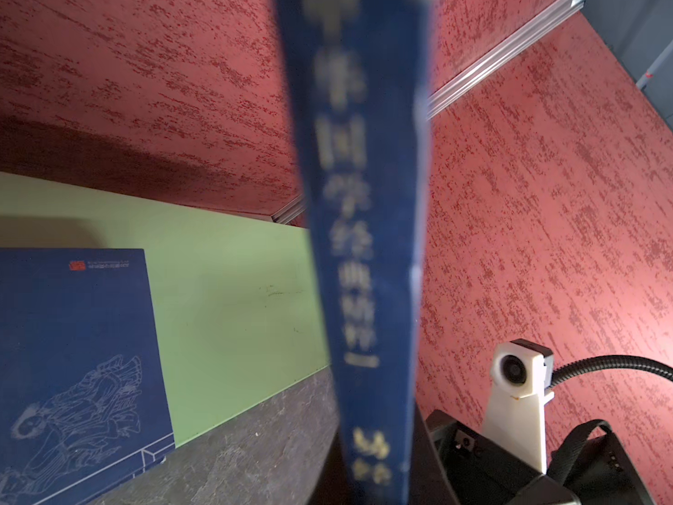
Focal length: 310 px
Input: What does the arm have to do, in the gripper's frame, to bring its fingertips to the blue book seen at column 59, row 414 in inches? Leave out the unit. Count right and up and forward as positive.
Output: -6.5, -2.5, 1.5
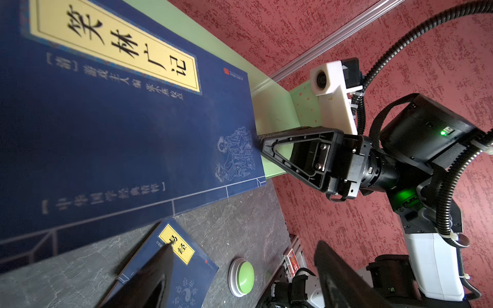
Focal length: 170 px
Input: What does the arm have to do, in the gripper's frame, to bring its fingertips to the blue book seen at column 129, row 134 in inches? Leave out the unit. Count right and up and forward as positive.
Output: -2.6, 2.1, 1.2
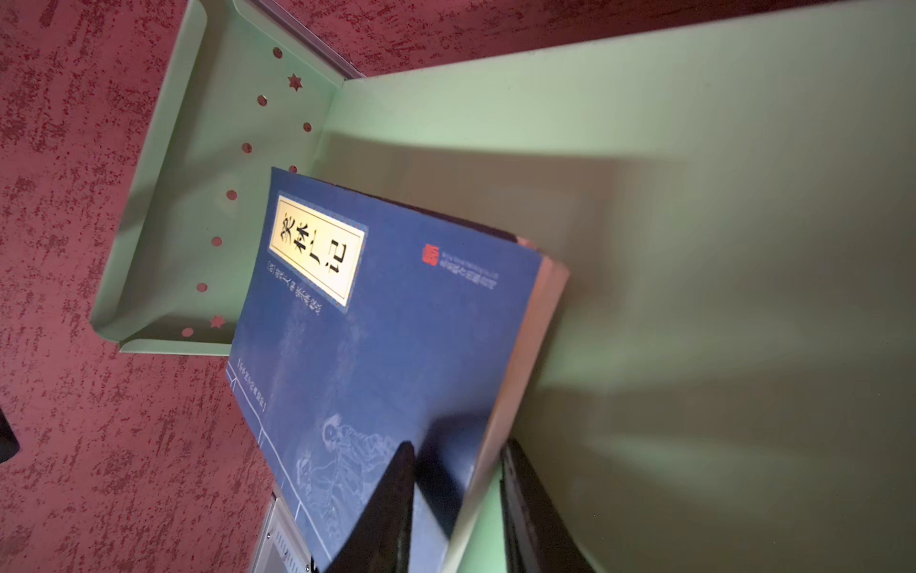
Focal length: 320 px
Input: What does the arm have to do, in the gripper's frame, to bring its fingertips to the label in inches? Leave out the unit. Count right and up and forward as positive.
Output: -2.5, 1.3, 3.2
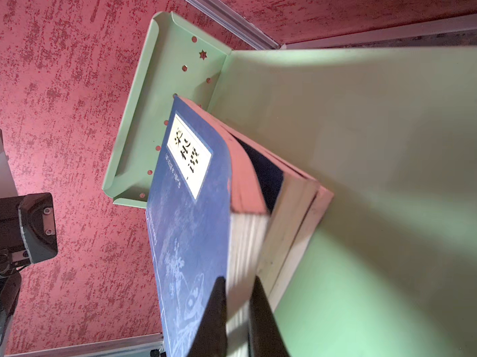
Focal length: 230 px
Input: What does the arm have to do, in the gripper's frame, to bring its fingertips to the label in inches? Leave out the unit. Count right and up and forward as positive.
Output: -1.1, 1.0, 2.9
